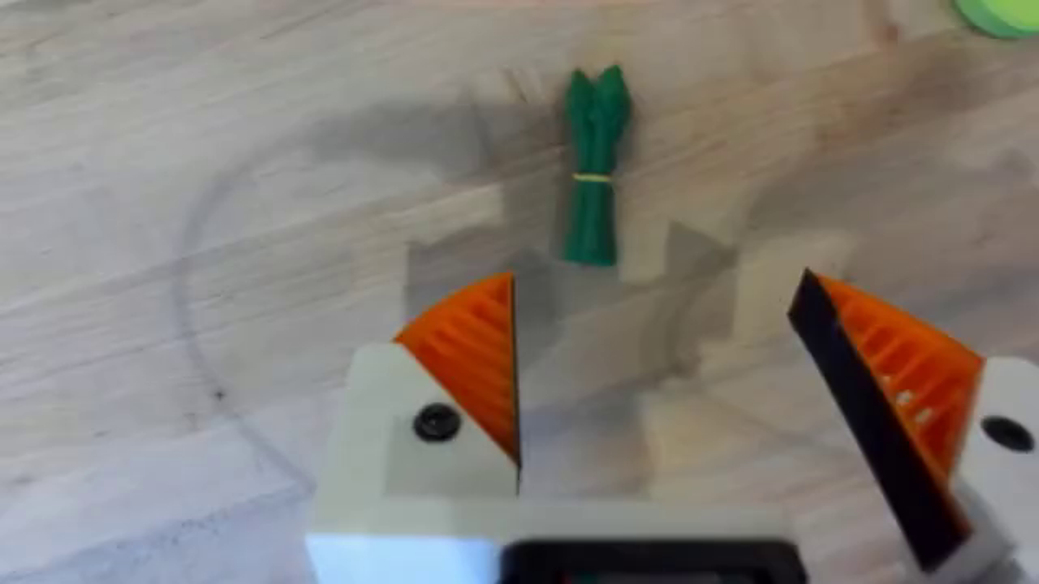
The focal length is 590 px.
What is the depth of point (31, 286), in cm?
31.6
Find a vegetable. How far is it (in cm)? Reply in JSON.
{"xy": [593, 166], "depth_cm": 32.2}
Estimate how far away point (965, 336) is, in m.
0.371
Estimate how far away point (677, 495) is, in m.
0.364
